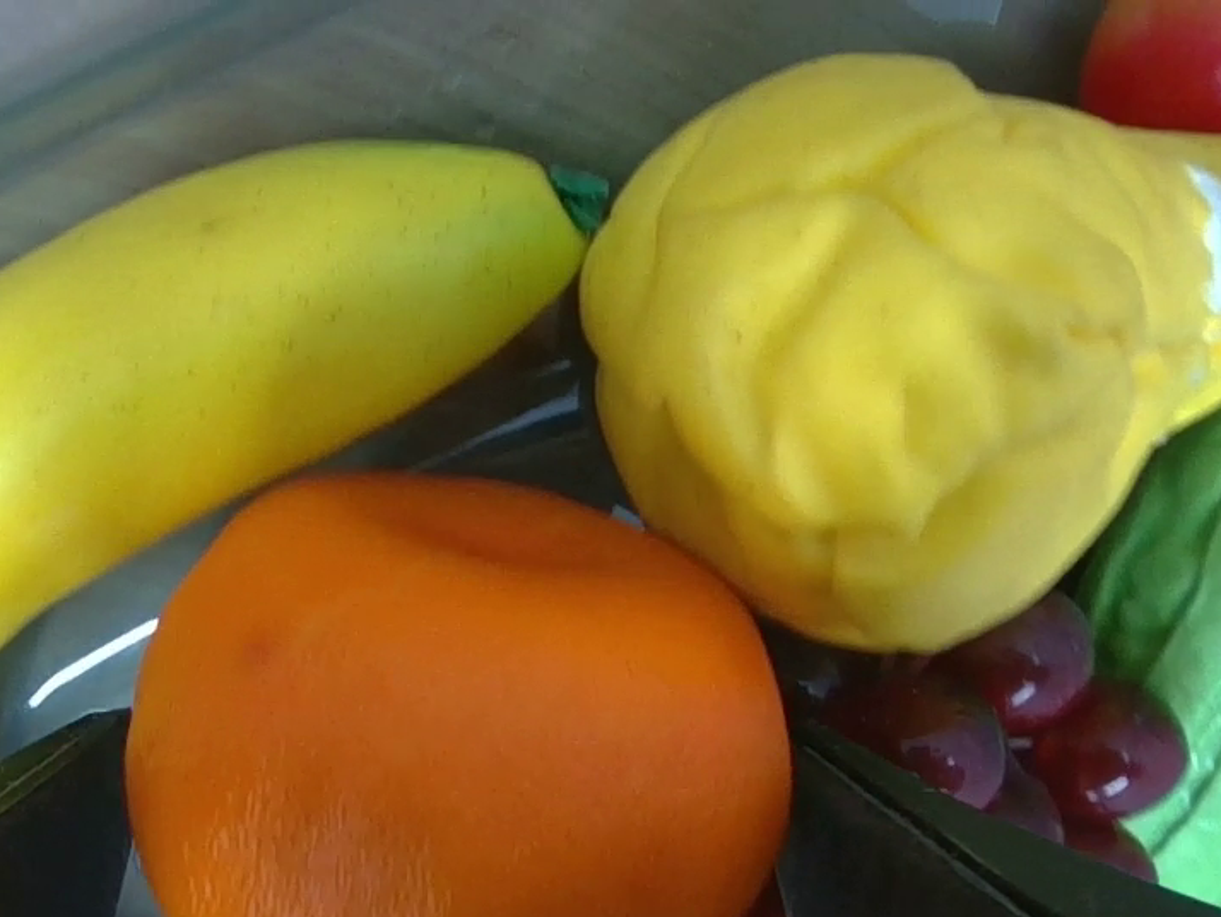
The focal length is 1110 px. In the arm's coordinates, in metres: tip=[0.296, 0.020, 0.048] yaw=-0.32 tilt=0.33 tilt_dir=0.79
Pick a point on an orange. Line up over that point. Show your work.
Orange: pixel (459, 847)
Where the gripper would land: (442, 739)
Offset right in the image ≈ -0.004 m
Offset up in the image ≈ 0.022 m (measured in the arm's xy plane; from this camera angle, the point appears below the landing spot)
Image right, in the arm's axes = (cos(yaw), sin(yaw)) = (cos(-0.32), sin(-0.32)) = (0.949, -0.315)
Image up, in the arm's axes = (-sin(yaw), cos(yaw)) = (0.315, 0.949)
Move = offset right × image right + offset up × image up = -0.004 × (0.949, -0.315) + 0.022 × (0.315, 0.949) = (0.003, 0.022) m
Goal = tip + move = (0.296, 0.020) + (0.003, 0.022) = (0.299, 0.042) m
Distance to move = √(0.003² + 0.022²) = 0.022 m
Lined up before moving (within 0.02 m)? 0.022 ≥ 0.02, so no
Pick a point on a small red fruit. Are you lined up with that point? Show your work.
Small red fruit: pixel (1218, 53)
Where the gripper would land: (442, 739)
Offset right in the image ≈ 0.089 m
Offset up in the image ≈ 0.080 m
Image right, in the arm's axes = (cos(yaw), sin(yaw)) = (cos(-0.32), sin(-0.32)) = (0.949, -0.315)
Image up, in the arm's axes = (-sin(yaw), cos(yaw)) = (0.315, 0.949)
Move = offset right × image right + offset up × image up = 0.089 × (0.949, -0.315) + 0.080 × (0.315, 0.949) = (0.110, 0.048) m
Goal = tip + move = (0.296, 0.020) + (0.110, 0.048) = (0.406, 0.068) m
Distance to move = √(0.110² + 0.048²) = 0.120 m
Lined up (within 0.02 m)? 0.120 ≥ 0.02, so no
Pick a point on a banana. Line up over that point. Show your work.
Banana: pixel (62, 437)
Where the gripper would land: (442, 739)
Offset right in the image ≈ -0.039 m
Offset up in the image ≈ 0.051 m
Image right, in the arm's axes = (cos(yaw), sin(yaw)) = (cos(-0.32), sin(-0.32)) = (0.949, -0.315)
Image up, in the arm's axes = (-sin(yaw), cos(yaw)) = (0.315, 0.949)
Move = offset right × image right + offset up × image up = -0.039 × (0.949, -0.315) + 0.051 × (0.315, 0.949) = (-0.021, 0.061) m
Goal = tip + move = (0.296, 0.020) + (-0.021, 0.061) = (0.275, 0.081) m
Distance to move = √((-0.021)² + 0.061²) = 0.065 m
Lined up before moving (within 0.02 m)? 0.065 ≥ 0.02, so no
